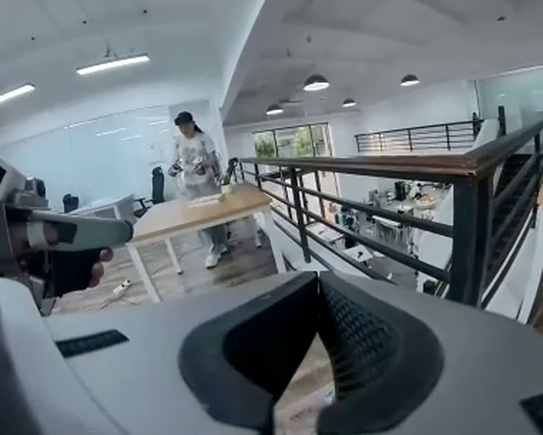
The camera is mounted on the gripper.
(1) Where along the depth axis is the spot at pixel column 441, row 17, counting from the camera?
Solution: 249.5 cm.
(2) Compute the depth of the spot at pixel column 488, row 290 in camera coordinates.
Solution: Maybe 74.2 cm.
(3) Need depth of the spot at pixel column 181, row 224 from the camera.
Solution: 138.8 cm from the camera.
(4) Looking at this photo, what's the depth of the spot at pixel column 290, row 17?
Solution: It's roughly 305.4 cm from the lens.
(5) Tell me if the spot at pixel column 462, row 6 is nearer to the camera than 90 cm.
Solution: No.
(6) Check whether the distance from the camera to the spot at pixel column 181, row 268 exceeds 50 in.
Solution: Yes.
